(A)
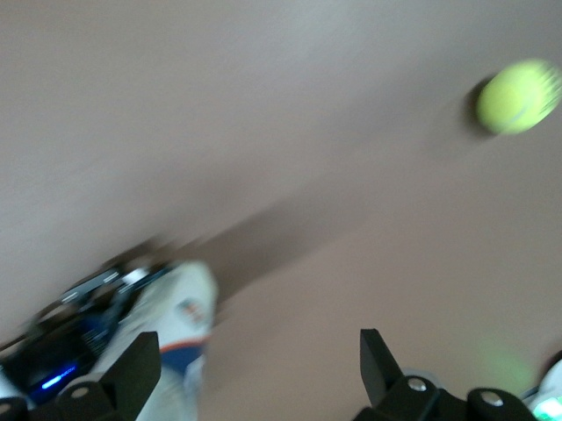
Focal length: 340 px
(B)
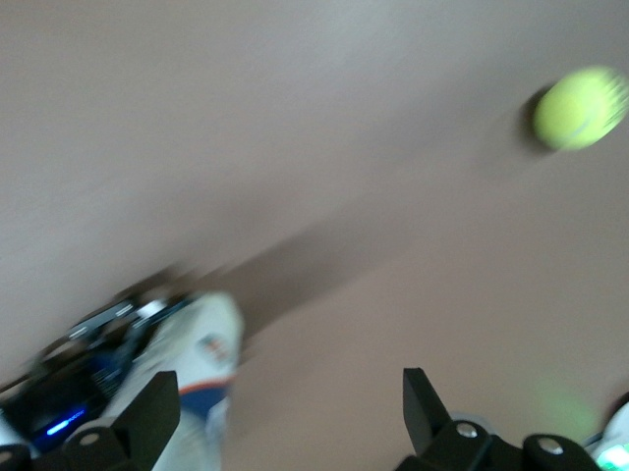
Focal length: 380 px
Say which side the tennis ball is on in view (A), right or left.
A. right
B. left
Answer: A
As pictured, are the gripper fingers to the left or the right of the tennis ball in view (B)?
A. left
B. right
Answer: A
